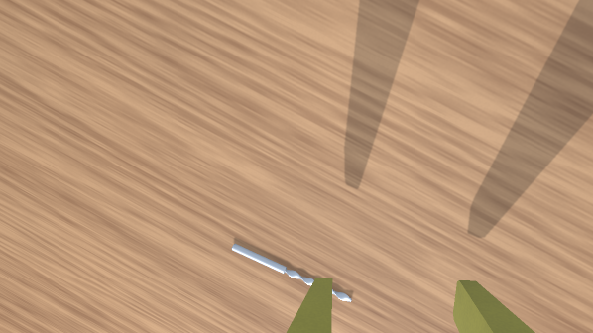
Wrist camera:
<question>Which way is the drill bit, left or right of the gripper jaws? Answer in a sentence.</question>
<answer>Relative to my fingers, the drill bit is on my left.</answer>
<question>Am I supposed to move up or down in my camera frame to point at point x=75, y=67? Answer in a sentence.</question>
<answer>In the wrist camera frame, the gripper points at point x=75, y=67 by going up.</answer>
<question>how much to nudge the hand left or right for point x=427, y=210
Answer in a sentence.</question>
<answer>The side-to-side move that centers the gripper on point x=427, y=210 is 0.5 in to the right.</answer>
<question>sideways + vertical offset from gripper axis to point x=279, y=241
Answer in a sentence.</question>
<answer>The lateral and vertical move bringing the gripper in line with point x=279, y=241 is 1.7 in to the left and 0.2 in up.</answer>
